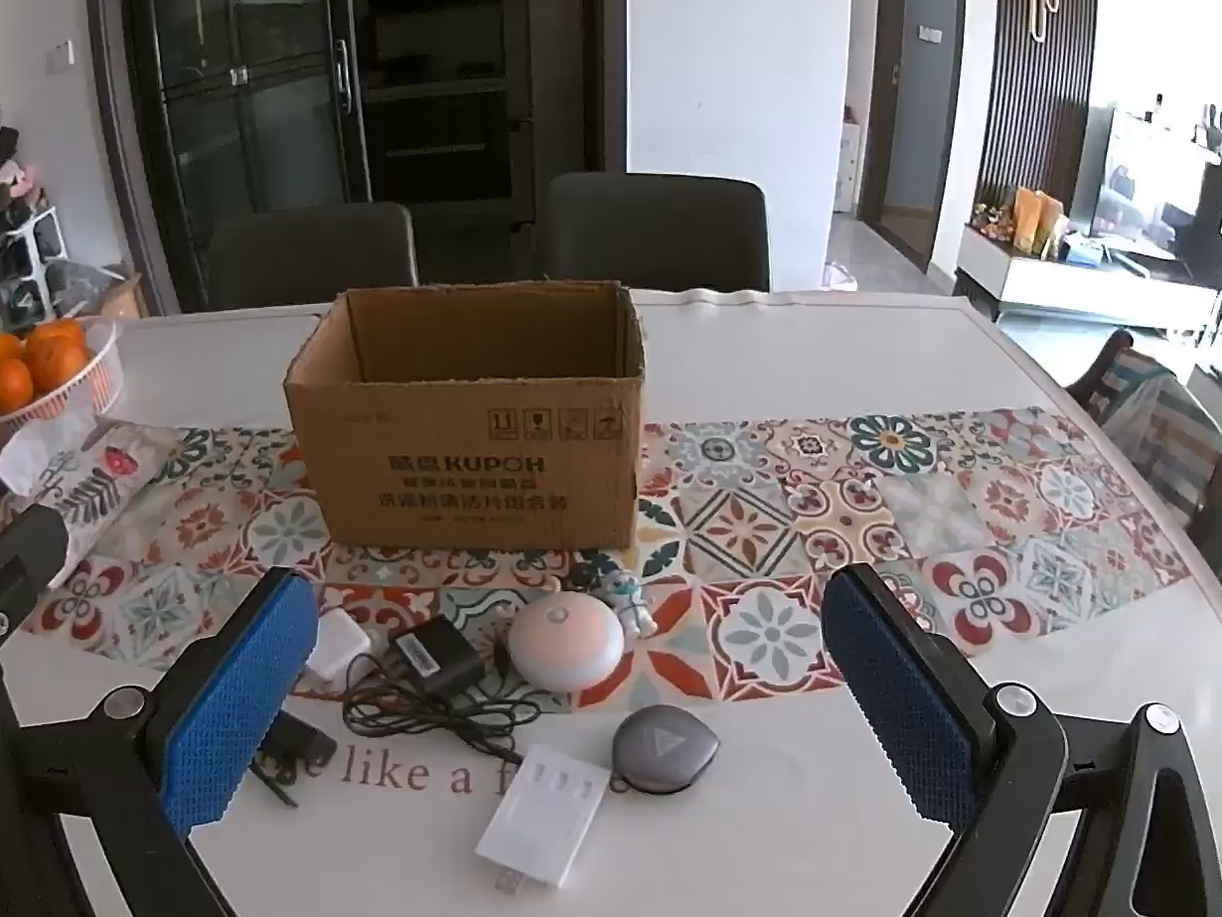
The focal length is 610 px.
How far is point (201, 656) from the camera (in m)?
0.07
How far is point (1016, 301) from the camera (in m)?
2.10
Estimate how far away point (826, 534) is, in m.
0.45
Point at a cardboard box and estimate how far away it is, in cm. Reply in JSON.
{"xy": [469, 437], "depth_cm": 38.4}
